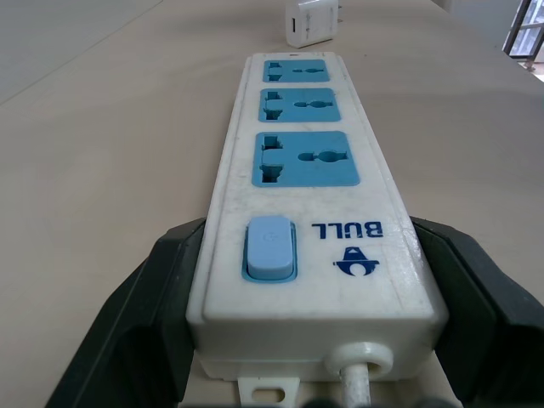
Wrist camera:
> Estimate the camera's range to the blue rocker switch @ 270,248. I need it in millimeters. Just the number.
78
